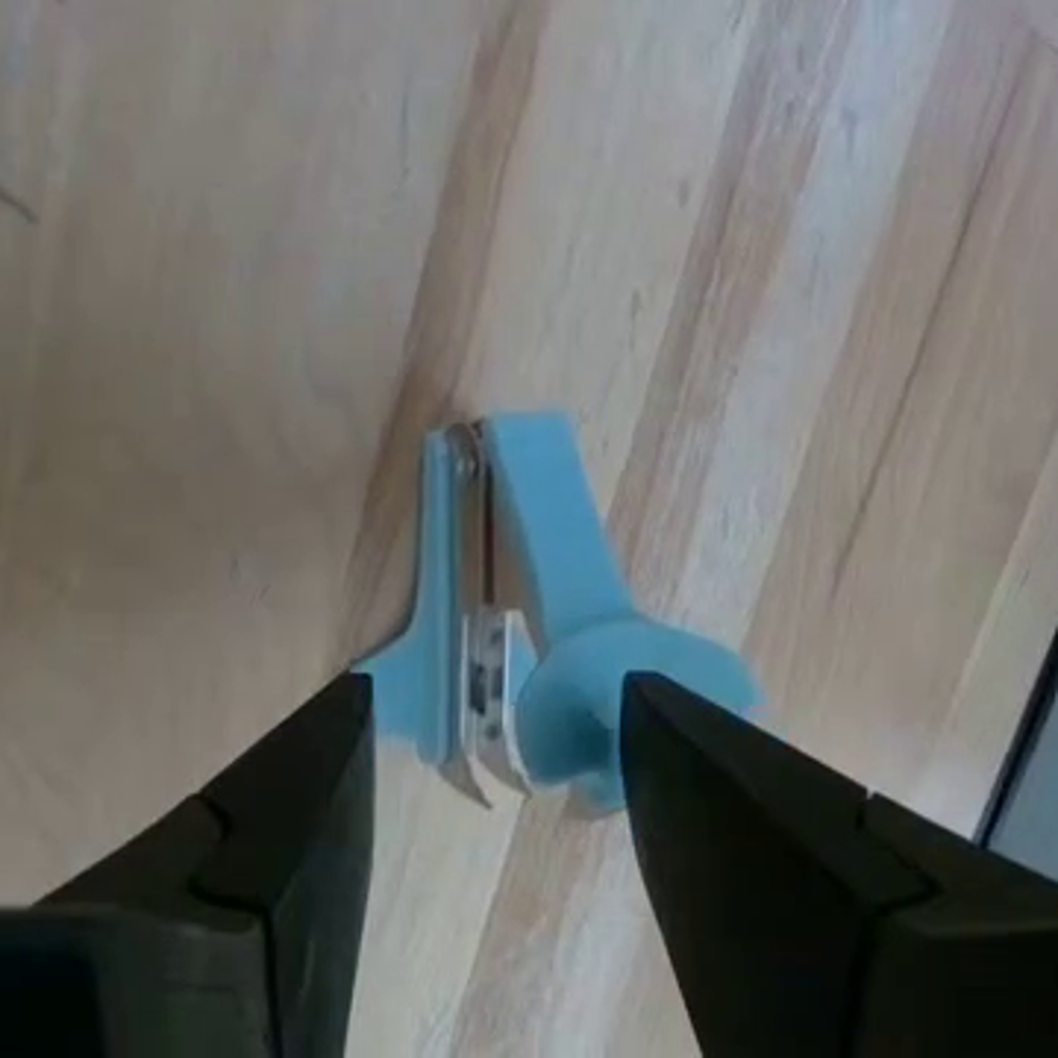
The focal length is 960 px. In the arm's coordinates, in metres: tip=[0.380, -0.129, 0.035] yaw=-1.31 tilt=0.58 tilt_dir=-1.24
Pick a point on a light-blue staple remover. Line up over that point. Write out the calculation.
Light-blue staple remover: pixel (506, 601)
Spot straight below the gripper: (492, 704)
Error right in the picture ≈ 0.011 m
Error up in the picture ≈ 0.006 m
Picture right, in the arm's axes = (cos(yaw), sin(yaw)) = (cos(-1.31), sin(-1.31)) = (0.258, -0.966)
Picture up, in the arm's axes = (-sin(yaw), cos(yaw)) = (0.966, 0.258)
Move = error right × picture right + error up × picture up = 0.011 × (0.258, -0.966) + 0.006 × (0.966, 0.258) = (0.009, -0.009) m
Goal = tip + move = (0.380, -0.129) + (0.009, -0.009) = (0.389, -0.138) m
Length of the move = √(0.009² + (-0.009)²) = 0.013 m
Lined up to begin with (within 0.02 m)? 0.013 < 0.02, so yes
